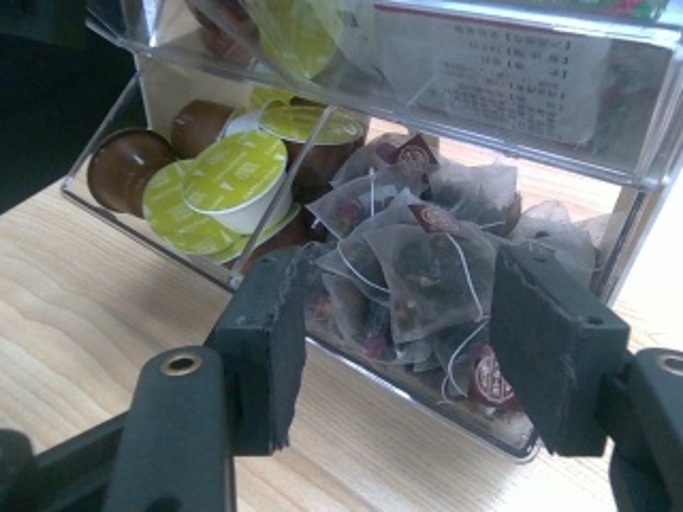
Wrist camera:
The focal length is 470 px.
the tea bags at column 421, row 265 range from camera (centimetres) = 17.4
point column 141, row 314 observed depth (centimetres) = 29.0
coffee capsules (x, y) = column 233, row 178
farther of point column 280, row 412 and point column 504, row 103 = point column 504, row 103
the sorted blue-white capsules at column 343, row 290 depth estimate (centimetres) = No sorted blue-white capsules visible.
